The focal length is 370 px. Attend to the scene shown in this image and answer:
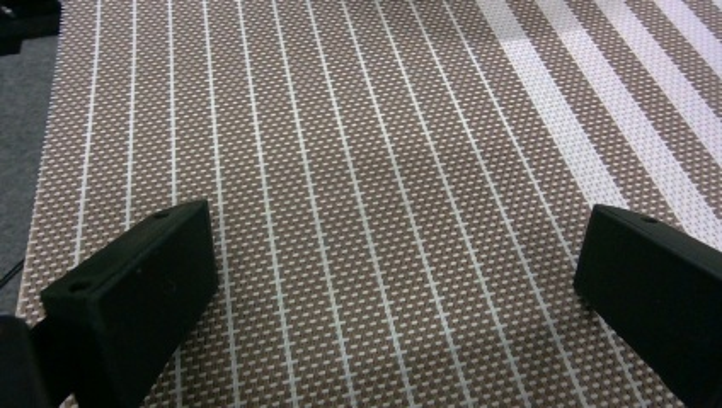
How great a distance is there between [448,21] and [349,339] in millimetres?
119

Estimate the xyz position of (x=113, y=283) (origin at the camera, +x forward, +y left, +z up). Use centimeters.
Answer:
(5.7, 3.8, -1.2)

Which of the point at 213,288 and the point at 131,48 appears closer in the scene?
the point at 213,288

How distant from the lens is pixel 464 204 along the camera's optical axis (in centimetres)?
10.6

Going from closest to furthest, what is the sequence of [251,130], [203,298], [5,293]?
[203,298], [251,130], [5,293]

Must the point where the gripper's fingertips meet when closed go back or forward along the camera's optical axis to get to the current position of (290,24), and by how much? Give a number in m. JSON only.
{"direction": "forward", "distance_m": 0.024}

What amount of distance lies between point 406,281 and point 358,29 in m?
0.10

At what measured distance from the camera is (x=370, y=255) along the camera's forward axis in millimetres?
99

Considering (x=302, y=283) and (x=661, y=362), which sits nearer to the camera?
(x=661, y=362)

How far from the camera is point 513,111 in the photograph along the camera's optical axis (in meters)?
0.12

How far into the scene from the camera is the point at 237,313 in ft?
0.30

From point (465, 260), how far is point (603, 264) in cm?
3.2

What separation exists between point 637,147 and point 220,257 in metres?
0.13

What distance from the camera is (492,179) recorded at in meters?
0.11

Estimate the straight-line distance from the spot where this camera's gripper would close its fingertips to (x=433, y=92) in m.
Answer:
0.05

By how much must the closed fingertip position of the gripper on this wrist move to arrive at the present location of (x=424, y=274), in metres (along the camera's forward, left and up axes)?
(-0.017, -0.007, -0.011)

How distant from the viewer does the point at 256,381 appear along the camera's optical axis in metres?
0.09

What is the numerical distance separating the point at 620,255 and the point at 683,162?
6.5 cm

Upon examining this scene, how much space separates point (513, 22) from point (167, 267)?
142 mm

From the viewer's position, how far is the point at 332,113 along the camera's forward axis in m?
0.12

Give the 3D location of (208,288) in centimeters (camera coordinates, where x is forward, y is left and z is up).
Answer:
(9.2, 3.8, -2.1)

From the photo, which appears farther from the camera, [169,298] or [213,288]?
[213,288]

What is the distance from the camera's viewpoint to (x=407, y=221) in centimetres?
10.3

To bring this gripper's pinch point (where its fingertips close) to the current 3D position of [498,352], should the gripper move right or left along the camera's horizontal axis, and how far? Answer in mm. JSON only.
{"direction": "right", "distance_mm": 23}

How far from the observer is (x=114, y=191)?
0.352ft

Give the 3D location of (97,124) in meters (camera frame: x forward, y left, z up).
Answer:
(0.117, 0.084, 0.026)

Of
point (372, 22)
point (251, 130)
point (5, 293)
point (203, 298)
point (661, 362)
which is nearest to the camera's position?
point (661, 362)
